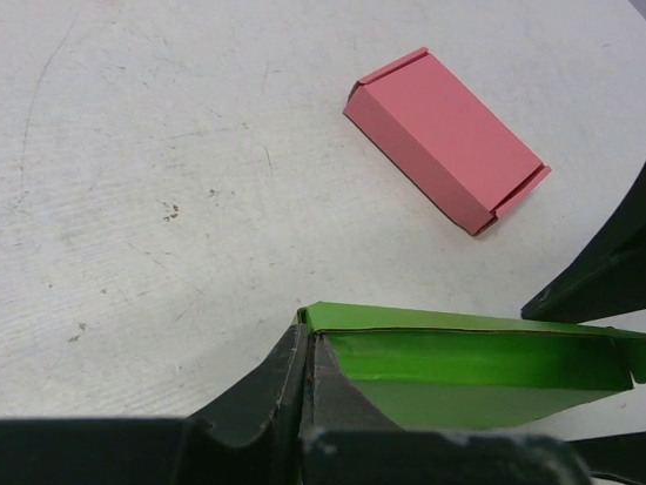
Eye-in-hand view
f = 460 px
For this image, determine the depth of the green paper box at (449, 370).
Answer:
Close to 7 inches.
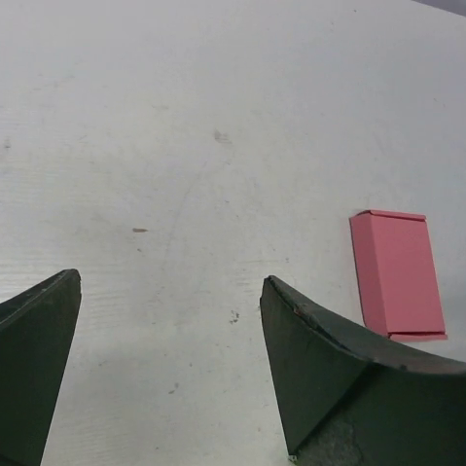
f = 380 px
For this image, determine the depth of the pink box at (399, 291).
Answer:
Close to 15 inches.
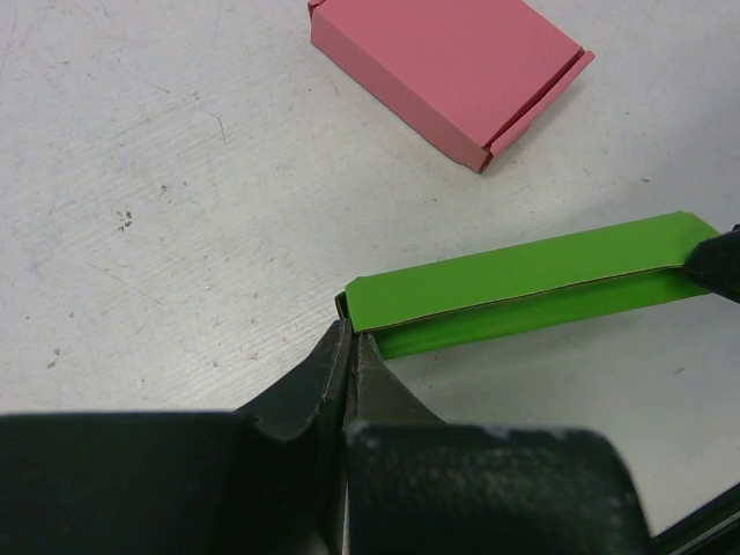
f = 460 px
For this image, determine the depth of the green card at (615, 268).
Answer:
Close to 6 inches.
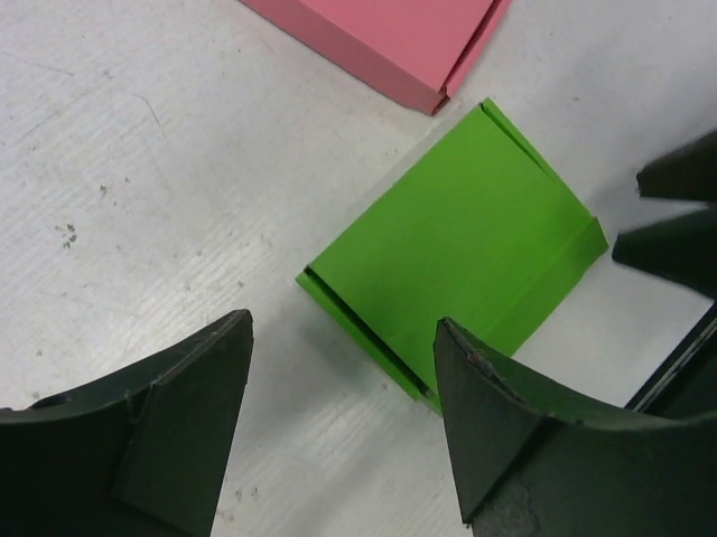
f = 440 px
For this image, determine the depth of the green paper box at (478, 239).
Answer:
Close to 8 inches.
